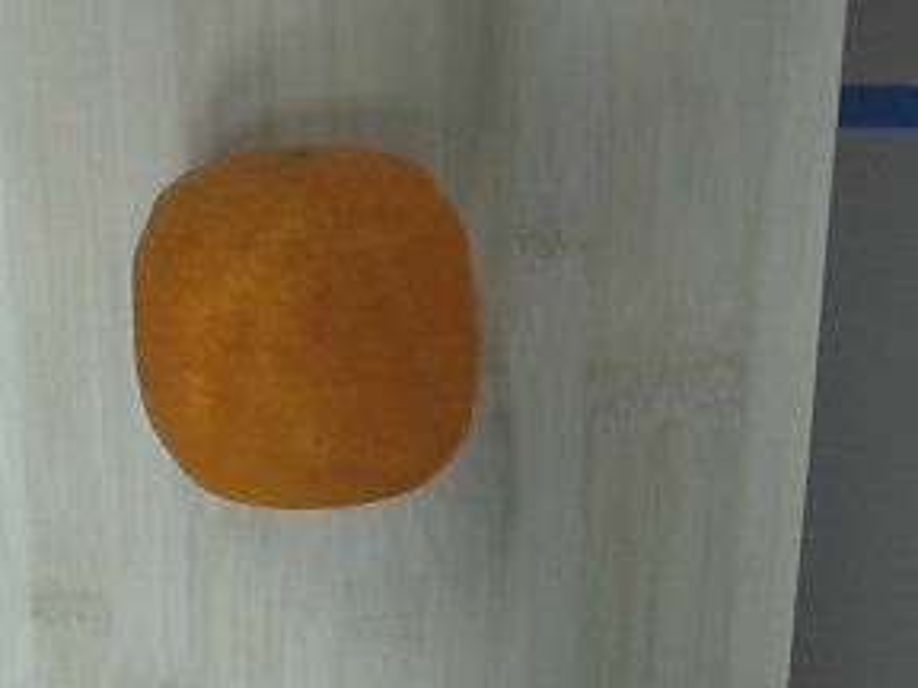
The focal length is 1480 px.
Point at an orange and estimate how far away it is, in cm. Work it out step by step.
Position in the image: (301, 275)
Edge pixels: (306, 148), (306, 504)
Apparent size = 504 - 148 = 356 px
True size: about 7.0 cm
Distance = focal length * true size / apparent size = 1480 * 7.0 / 356 = 29.1 cm
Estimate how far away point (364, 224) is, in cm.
27.7
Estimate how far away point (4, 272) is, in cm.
33.8
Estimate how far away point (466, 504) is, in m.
0.36
